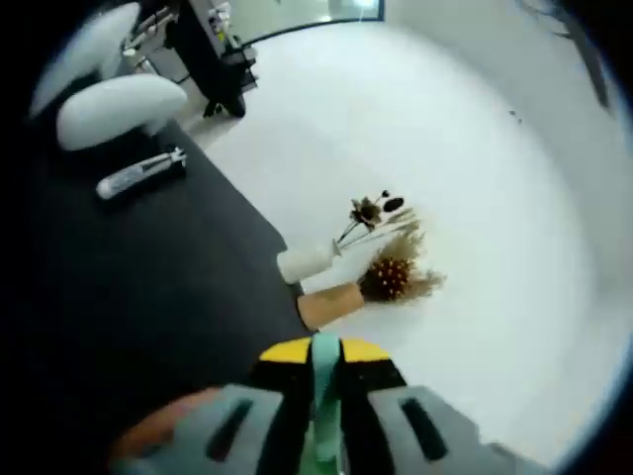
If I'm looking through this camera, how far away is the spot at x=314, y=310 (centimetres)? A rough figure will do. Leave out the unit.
43
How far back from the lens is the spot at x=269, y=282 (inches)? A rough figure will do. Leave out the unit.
13
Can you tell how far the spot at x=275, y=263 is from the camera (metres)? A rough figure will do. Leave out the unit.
0.42
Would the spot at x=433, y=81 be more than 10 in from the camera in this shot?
yes
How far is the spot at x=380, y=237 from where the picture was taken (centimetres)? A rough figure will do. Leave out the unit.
61
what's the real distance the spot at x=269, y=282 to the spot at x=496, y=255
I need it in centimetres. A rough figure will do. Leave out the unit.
74
